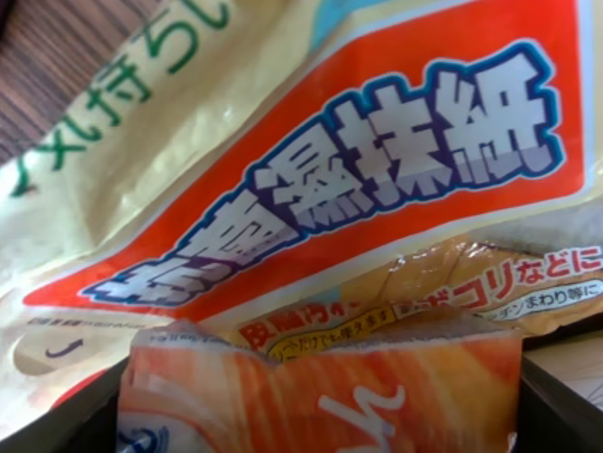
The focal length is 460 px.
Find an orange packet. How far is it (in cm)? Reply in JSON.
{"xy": [331, 390], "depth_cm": 7.0}
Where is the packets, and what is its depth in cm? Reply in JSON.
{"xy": [345, 158], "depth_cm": 7.4}
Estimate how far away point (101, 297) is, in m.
0.073
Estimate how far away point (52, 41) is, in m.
0.117
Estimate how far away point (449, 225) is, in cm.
8.7
